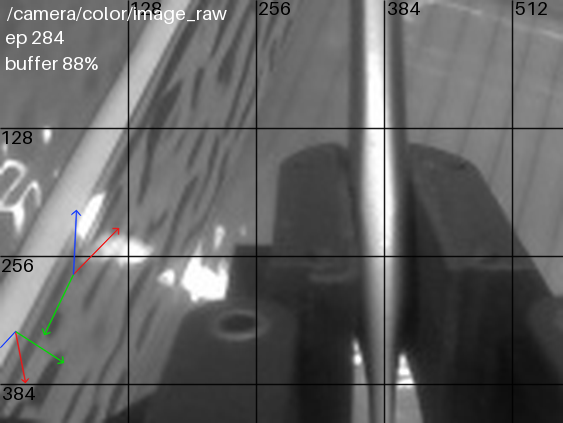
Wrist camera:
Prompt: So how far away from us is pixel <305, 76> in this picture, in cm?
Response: 21.7

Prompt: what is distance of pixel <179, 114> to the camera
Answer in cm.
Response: 15.1

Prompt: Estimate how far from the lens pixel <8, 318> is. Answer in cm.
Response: 19.6

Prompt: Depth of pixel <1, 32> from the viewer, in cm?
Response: 15.2

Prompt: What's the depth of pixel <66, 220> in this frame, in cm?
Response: 20.4

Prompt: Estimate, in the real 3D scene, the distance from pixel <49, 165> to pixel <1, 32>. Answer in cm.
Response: 4.9

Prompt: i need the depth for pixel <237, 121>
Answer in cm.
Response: 19.5

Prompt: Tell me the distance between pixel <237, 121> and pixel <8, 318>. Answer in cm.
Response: 7.8

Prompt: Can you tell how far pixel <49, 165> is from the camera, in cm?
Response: 19.4

